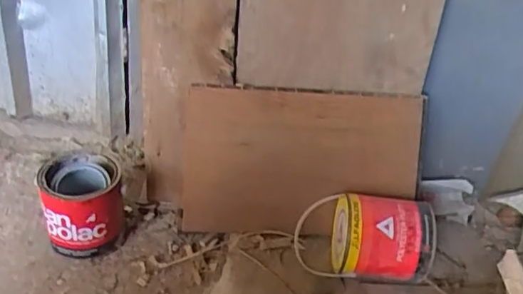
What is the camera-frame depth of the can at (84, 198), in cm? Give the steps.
Opposite edges: (79, 151), (79, 258)
Physical size across the view ≈ 20.8 cm
Size in pixels = 258 − 151 = 107 px
Focal length ≈ 550 px
Distance = focal length × physical size / size in pixels = 550 × 20.8 / 107 = 106.9 cm
